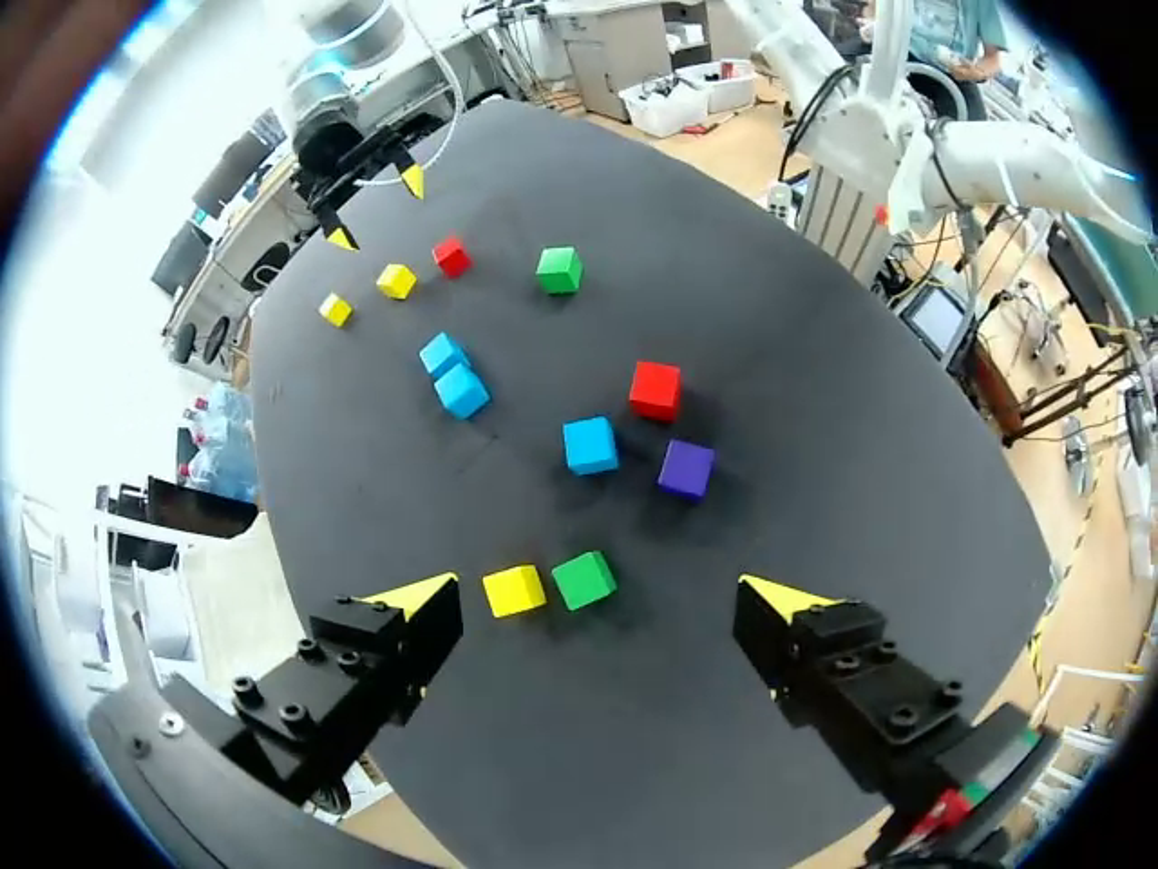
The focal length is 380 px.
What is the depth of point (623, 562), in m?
0.258
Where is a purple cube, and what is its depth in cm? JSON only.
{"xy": [684, 471], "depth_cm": 23.5}
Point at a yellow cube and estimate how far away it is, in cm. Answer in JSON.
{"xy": [512, 589], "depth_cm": 23.9}
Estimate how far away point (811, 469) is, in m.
0.244
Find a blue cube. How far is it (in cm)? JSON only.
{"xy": [588, 439], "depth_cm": 25.5}
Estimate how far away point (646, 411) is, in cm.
26.9
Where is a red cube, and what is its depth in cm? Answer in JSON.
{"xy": [654, 399], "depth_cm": 25.3}
